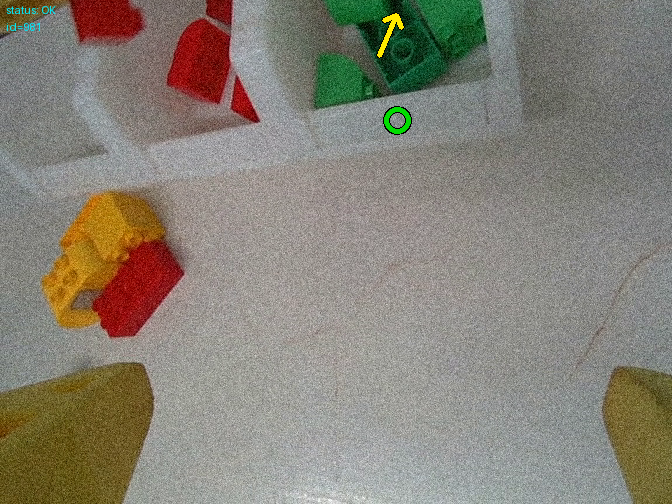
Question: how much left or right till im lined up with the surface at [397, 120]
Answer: 1.0 cm to the right

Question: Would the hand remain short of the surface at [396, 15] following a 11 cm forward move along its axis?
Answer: Yes

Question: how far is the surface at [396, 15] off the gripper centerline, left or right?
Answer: 1.1 cm to the right

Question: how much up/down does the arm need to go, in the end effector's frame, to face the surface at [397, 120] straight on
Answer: 1.6 cm up

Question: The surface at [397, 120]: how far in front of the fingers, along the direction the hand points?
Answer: 15.3 cm

